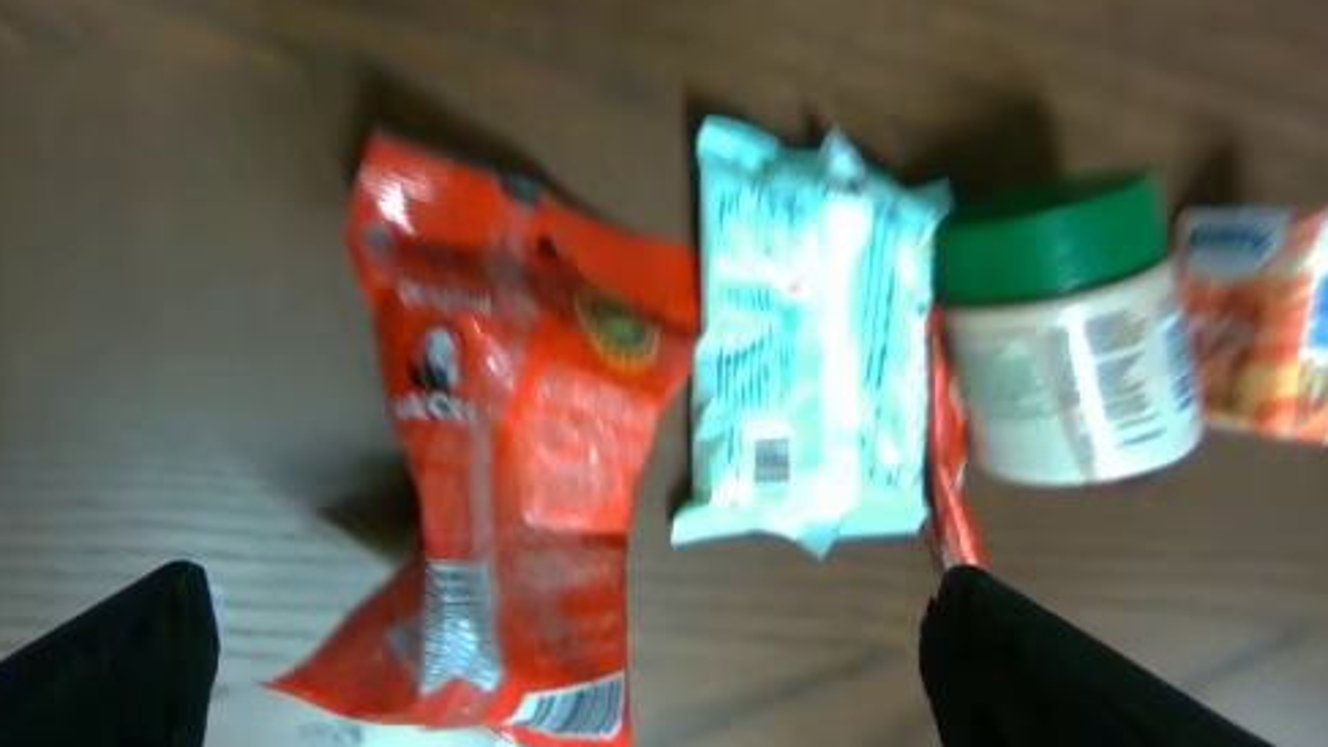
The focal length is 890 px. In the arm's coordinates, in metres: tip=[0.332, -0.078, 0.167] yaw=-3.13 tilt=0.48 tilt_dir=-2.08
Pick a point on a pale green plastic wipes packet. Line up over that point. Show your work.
Pale green plastic wipes packet: at (808, 393)
Going straight down, the gripper lands at: (428, 417)
Gap right in the picture: about 0.115 m
Gap up in the picture: about 0.001 m
Picture right, in the arm's axes = (cos(yaw), sin(yaw)) = (cos(-3.13), sin(-3.13)) = (-1.000, -0.012)
Picture up, in the arm's axes = (-sin(yaw), cos(yaw)) = (0.012, -1.000)
Move = gap right * picture right + gap up * picture up = 0.115 * (-1.000, -0.012) + 0.001 * (0.012, -1.000) = (-0.115, -0.002) m
Goal = tip + move = (0.332, -0.078) + (-0.115, -0.002) = (0.217, -0.080) m
Distance to move = sqrt((-0.115)^2 + (-0.002)^2) = 0.115 m
Already lined up (within 0.02 m)? 0.115 >= 0.02, so no
